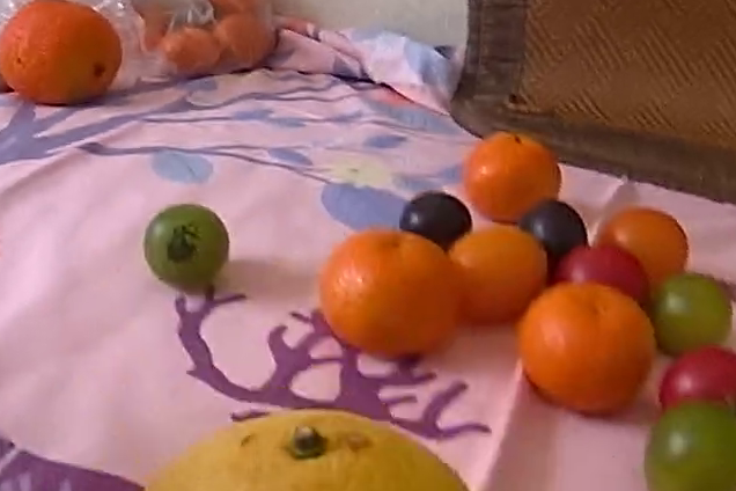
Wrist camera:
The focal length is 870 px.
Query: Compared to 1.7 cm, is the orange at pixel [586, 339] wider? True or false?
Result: True
